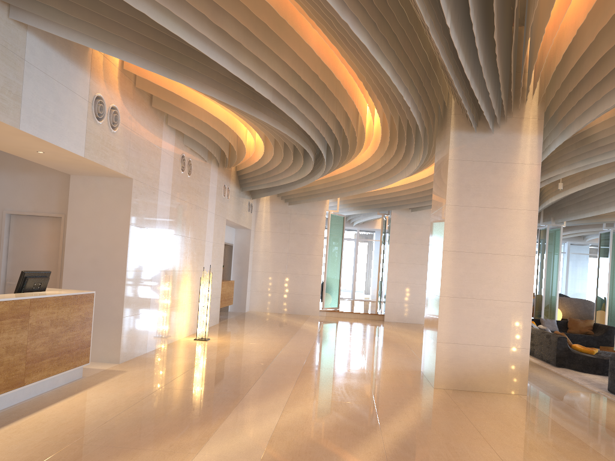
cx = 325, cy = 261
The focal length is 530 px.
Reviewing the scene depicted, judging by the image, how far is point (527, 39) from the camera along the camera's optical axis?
528 centimetres

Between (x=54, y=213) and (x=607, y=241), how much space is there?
52.7ft

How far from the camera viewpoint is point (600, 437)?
5.41m

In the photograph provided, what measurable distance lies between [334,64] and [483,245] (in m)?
3.07

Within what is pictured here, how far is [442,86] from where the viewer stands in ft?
22.6

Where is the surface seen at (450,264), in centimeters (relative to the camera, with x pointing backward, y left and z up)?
(-725, -169, -4)

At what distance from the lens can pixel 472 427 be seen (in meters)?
5.46

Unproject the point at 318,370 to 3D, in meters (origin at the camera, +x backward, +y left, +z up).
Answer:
(-7.98, 0.12, -1.63)

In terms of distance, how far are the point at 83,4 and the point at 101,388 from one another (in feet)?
13.0

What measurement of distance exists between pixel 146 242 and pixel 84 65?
287cm

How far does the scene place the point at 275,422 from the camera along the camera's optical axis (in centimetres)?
514

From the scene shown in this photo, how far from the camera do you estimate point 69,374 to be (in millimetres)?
6186

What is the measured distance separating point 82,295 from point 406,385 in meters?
4.30

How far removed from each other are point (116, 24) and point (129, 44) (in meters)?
0.23

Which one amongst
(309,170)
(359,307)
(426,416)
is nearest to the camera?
(426,416)

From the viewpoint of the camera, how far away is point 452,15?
438 centimetres

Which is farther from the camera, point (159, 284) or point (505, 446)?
point (159, 284)

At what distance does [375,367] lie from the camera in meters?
8.56

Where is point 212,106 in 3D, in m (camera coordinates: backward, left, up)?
(-8.71, 1.85, 2.53)

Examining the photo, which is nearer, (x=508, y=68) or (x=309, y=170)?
(x=508, y=68)

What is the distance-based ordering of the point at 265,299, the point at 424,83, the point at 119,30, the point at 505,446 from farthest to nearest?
the point at 265,299, the point at 424,83, the point at 119,30, the point at 505,446

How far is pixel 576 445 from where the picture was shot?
16.7ft

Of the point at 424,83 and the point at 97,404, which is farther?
the point at 424,83
